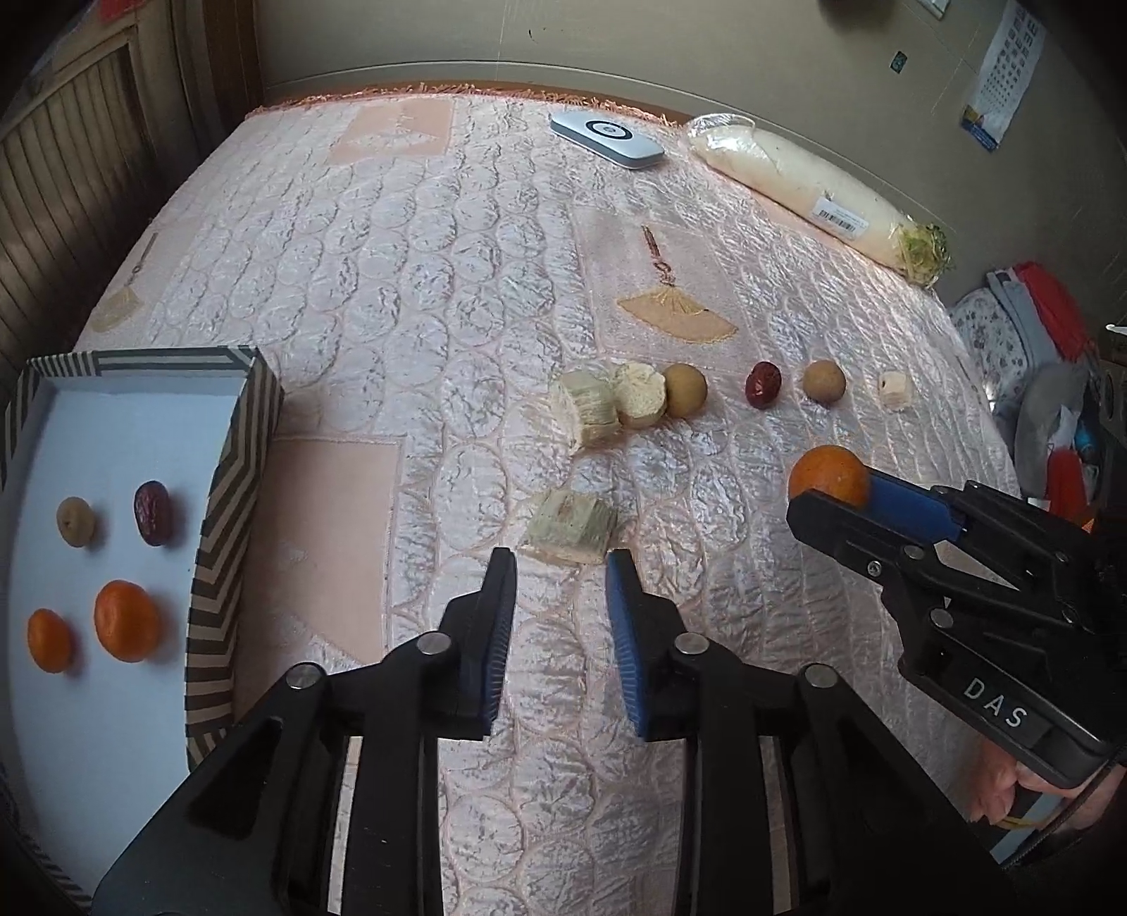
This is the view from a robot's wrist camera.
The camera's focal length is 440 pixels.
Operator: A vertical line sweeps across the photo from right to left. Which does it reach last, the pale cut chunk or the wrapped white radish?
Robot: the pale cut chunk
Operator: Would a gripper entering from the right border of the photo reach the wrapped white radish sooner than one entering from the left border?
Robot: yes
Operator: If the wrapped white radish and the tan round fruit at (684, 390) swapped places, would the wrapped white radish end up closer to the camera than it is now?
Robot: yes
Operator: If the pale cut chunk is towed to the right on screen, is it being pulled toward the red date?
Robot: yes
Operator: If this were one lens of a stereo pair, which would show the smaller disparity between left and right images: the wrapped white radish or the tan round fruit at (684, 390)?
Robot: the wrapped white radish
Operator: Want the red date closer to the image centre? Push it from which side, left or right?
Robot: right
